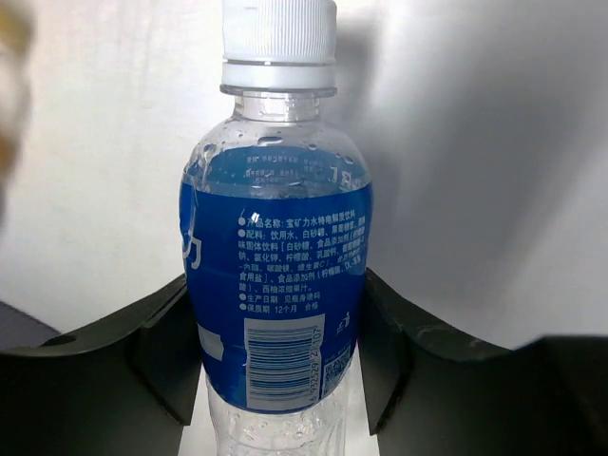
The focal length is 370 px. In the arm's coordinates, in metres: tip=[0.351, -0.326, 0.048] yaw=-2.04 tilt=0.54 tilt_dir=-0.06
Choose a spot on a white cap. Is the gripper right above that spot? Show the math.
White cap: pixel (279, 43)
Spot straight below the gripper: (283, 273)
Error right in the picture ~ 0.010 m
Error up in the picture ~ 0.080 m
Picture right, in the arm's axes = (cos(yaw), sin(yaw)) = (cos(-2.04), sin(-2.04)) = (-0.452, -0.892)
Picture up, in the arm's axes = (-sin(yaw), cos(yaw)) = (0.892, -0.452)
Move = error right * picture right + error up * picture up = 0.010 * (-0.452, -0.892) + 0.080 * (0.892, -0.452) = (0.067, -0.045) m
Target = tip + move = (0.351, -0.326) + (0.067, -0.045) = (0.418, -0.371) m
Length of the move = sqrt(0.067**2 + (-0.045)**2) = 0.081 m
Lined up (within 0.02 m)? 0.081 >= 0.02, so no
